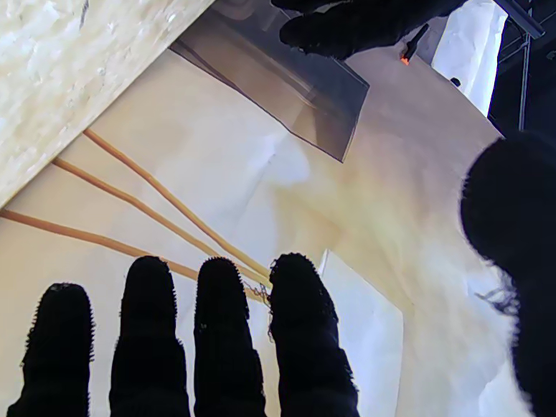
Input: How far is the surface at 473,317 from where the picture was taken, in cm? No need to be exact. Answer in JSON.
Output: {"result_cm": 71}
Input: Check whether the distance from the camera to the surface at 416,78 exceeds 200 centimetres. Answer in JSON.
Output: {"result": false}
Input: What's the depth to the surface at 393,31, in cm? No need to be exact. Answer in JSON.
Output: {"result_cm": 24}
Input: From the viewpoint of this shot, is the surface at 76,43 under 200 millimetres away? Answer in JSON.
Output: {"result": false}
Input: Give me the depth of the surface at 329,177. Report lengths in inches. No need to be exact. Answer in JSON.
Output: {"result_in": 28}
